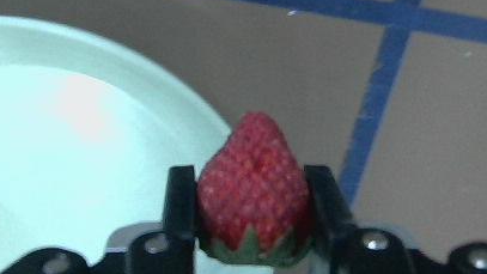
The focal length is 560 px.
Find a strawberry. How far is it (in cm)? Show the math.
Pixel: (255, 212)
Edge pixels: (254, 113), (254, 263)
Span in the image = 263 - 113 = 150 px
True span ~ 3.9 cm
Depth = focal length * true span / span in the image = 560 * 3.9 / 150 = 14.6 cm
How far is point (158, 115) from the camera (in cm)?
21.6
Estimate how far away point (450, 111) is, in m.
0.223
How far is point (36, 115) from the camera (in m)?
0.225
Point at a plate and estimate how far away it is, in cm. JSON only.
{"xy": [59, 122], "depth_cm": 22.6}
